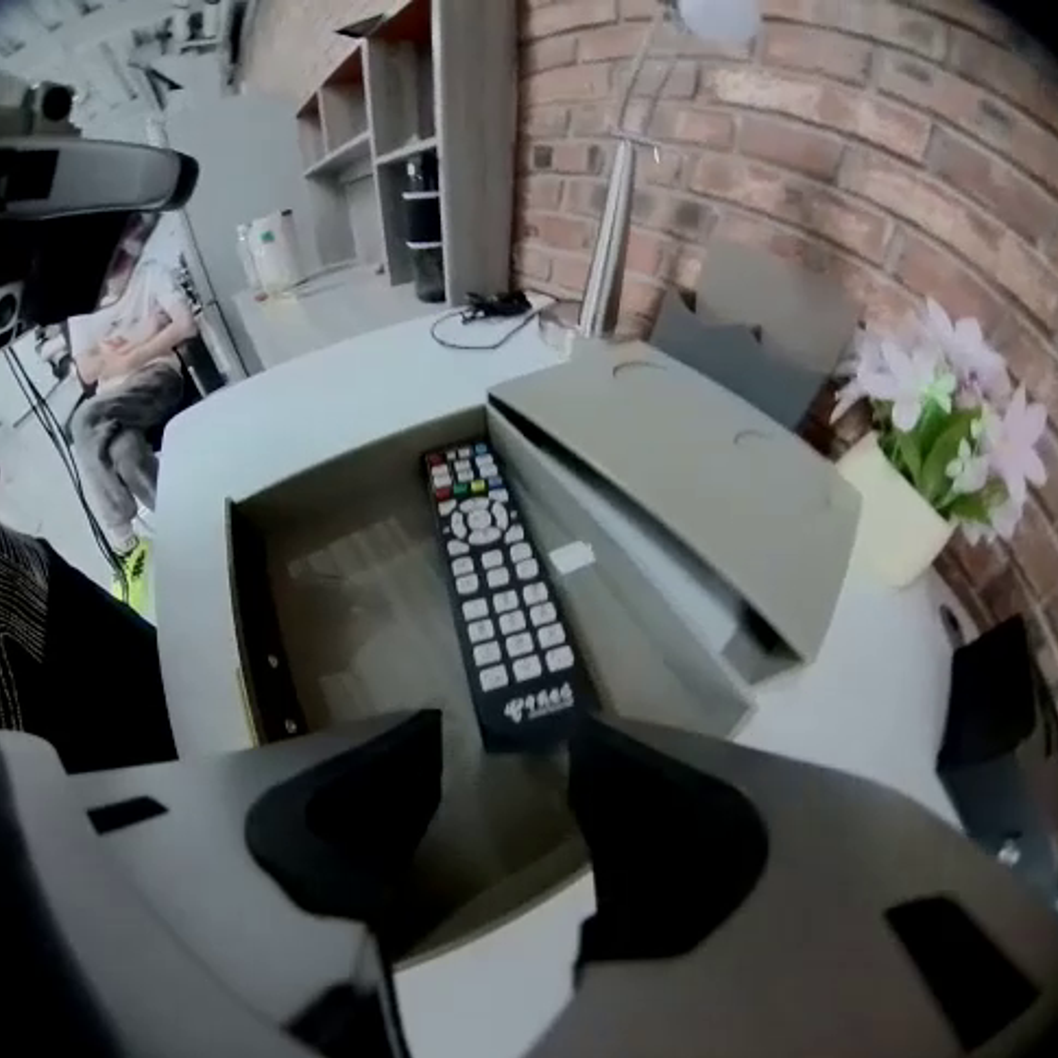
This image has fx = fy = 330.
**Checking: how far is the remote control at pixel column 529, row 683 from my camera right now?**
13.6cm

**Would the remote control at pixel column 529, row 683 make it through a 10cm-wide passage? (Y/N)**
Y

